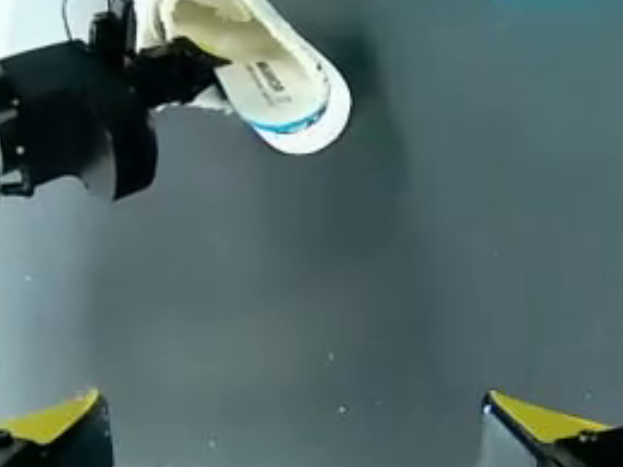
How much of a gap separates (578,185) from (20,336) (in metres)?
0.59

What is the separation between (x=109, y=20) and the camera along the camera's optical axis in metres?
0.28

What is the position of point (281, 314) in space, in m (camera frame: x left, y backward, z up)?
(0.023, -0.386, -0.063)

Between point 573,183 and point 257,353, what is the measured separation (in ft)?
0.88

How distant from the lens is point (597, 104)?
0.31 meters

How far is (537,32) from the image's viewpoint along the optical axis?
1.072 feet

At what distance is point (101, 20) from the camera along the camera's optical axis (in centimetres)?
27.7

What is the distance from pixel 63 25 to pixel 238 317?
1.131ft

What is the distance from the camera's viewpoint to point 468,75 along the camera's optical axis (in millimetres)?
346

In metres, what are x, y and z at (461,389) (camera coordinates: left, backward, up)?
(-0.103, -0.325, -0.107)

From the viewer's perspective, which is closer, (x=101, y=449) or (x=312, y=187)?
(x=101, y=449)

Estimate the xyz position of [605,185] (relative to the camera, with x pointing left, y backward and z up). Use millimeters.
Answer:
(-199, -300, 32)

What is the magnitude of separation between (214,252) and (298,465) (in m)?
0.19

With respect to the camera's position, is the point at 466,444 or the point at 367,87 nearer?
the point at 466,444

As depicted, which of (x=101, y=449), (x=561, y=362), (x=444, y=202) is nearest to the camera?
(x=101, y=449)

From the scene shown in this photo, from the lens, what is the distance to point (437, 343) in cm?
33.6

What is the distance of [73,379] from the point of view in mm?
474

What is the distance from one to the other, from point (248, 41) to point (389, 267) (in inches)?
7.54

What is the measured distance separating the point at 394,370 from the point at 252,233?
0.506 feet

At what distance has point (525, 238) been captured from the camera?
0.32 meters

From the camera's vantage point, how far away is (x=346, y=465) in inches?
13.80

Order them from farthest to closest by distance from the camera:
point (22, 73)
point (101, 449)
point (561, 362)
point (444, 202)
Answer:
1. point (444, 202)
2. point (561, 362)
3. point (22, 73)
4. point (101, 449)

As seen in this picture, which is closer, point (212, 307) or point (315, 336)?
point (315, 336)
